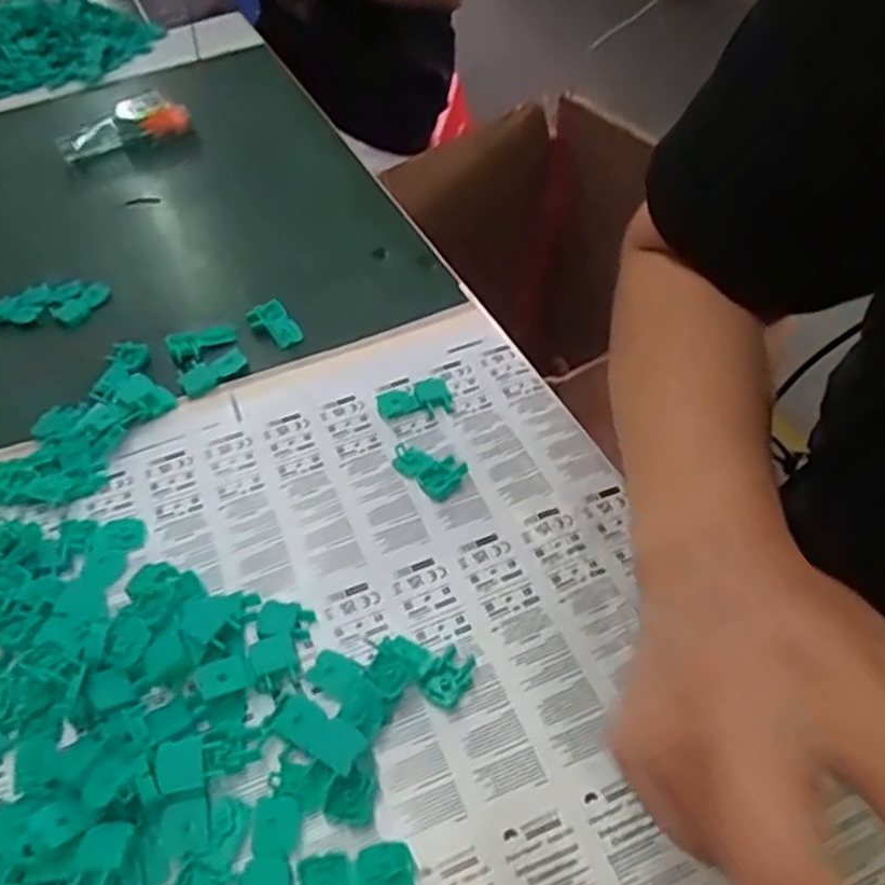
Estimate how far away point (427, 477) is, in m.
0.406
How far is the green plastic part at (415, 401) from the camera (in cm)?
44.8
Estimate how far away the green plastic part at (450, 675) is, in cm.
33.0
